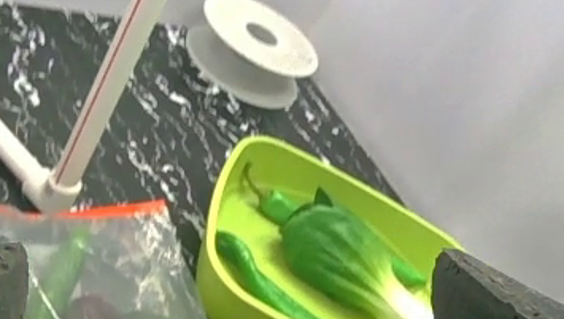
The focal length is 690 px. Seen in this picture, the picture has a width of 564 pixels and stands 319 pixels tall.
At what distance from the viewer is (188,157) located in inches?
33.82

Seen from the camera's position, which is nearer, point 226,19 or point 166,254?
point 166,254

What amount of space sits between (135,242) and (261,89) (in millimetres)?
457

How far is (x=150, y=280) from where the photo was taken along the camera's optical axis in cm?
60.1

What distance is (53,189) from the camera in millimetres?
638

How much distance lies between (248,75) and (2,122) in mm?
388

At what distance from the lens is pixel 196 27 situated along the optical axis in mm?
1072

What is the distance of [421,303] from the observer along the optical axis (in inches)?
31.03

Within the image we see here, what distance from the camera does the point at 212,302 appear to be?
2.147ft

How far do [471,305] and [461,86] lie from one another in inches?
38.23

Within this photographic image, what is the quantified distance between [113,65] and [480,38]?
651mm

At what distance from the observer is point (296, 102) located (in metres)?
1.108

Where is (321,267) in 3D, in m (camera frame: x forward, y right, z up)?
(0.770, 0.043, -0.121)

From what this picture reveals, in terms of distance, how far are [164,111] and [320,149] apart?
26.0 cm

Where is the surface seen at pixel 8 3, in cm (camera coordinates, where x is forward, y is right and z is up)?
(89.1, -36.2, 20.6)

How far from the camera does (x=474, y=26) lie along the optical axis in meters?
1.048

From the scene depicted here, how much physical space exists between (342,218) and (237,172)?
139 millimetres

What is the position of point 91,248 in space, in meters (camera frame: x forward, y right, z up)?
(0.577, -0.164, -0.076)

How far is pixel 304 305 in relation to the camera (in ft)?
2.512
